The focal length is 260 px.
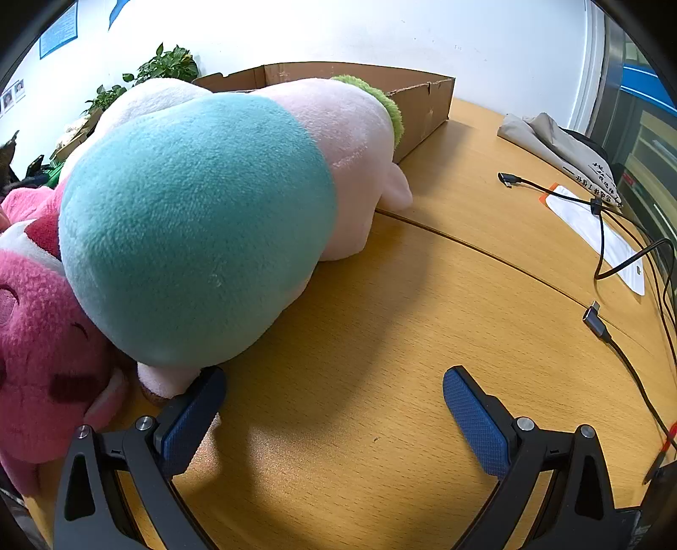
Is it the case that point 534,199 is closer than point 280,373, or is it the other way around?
point 280,373

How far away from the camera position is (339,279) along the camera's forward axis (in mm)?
148

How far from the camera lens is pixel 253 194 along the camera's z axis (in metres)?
0.061

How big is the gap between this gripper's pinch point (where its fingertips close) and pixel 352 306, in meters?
0.031

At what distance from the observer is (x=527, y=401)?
3.90 inches

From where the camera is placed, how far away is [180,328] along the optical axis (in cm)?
6.0

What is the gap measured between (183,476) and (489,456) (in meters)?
0.125

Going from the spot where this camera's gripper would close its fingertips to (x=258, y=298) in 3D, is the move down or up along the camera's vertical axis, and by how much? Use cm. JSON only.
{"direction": "up", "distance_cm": 3.5}

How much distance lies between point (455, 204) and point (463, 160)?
117 mm

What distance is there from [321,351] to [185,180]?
0.311 ft

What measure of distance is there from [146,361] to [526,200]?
329mm

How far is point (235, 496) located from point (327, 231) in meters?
0.116

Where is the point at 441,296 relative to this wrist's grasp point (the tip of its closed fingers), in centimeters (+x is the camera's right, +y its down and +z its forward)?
(5.9, -3.4, 1.0)

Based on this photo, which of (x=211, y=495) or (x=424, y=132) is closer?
(x=211, y=495)

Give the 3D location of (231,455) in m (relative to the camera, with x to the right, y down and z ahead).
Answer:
(-0.045, 0.071, 0.090)

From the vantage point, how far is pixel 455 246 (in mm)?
164

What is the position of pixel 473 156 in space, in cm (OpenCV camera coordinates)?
(18.0, -17.7, 27.0)

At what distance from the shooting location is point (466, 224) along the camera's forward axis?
179 mm

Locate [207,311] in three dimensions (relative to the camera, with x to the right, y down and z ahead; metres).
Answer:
(-0.034, 0.005, 0.063)

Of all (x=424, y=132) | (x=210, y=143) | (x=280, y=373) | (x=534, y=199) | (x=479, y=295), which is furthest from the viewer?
(x=424, y=132)

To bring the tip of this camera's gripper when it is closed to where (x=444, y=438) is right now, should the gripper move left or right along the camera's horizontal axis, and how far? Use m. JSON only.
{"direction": "right", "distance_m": 0.047}

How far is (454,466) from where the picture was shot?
3.37 inches

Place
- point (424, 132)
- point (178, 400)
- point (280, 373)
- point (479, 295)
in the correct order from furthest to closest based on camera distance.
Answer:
point (424, 132) → point (479, 295) → point (280, 373) → point (178, 400)

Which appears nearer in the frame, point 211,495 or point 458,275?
point 211,495

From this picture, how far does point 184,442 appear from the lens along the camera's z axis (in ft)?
0.210

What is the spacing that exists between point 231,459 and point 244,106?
0.133m

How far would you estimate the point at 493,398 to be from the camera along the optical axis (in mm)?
76
